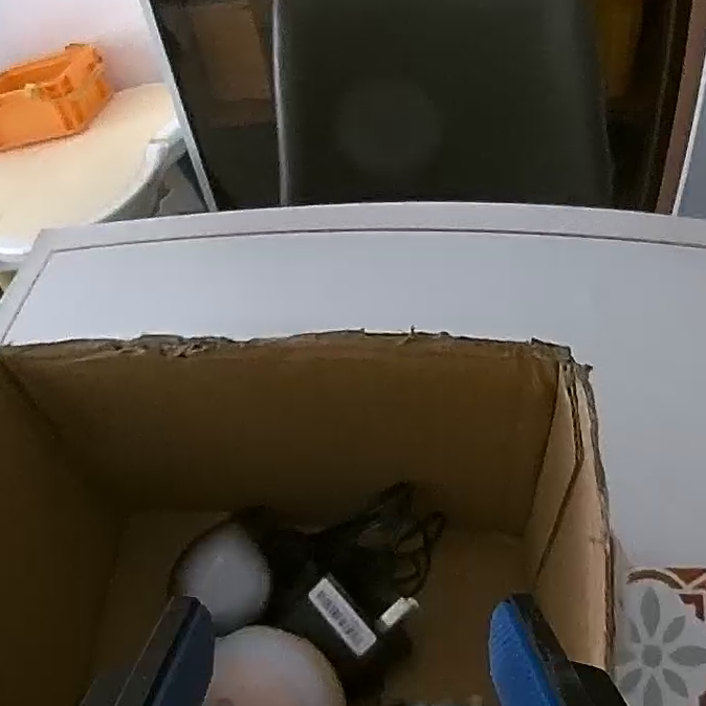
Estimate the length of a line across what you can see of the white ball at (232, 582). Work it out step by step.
Physical span ≈ 4.6 cm
Opposite edges: (191, 546), (264, 611)
Span in the image = √((264 - 191)² + (611 - 546)²) = 98 px
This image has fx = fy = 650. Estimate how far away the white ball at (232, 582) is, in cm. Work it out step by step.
Distance from the camera = focal length · physical span / span in the image = 650 · 4.6 / 98 = 30.5 cm
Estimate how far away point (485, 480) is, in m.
0.273
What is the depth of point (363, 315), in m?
0.430
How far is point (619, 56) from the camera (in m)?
0.862
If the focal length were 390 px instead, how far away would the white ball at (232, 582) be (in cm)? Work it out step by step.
Distance from the camera = focal length · physical span / span in the image = 390 · 4.6 / 98 = 18.3 cm
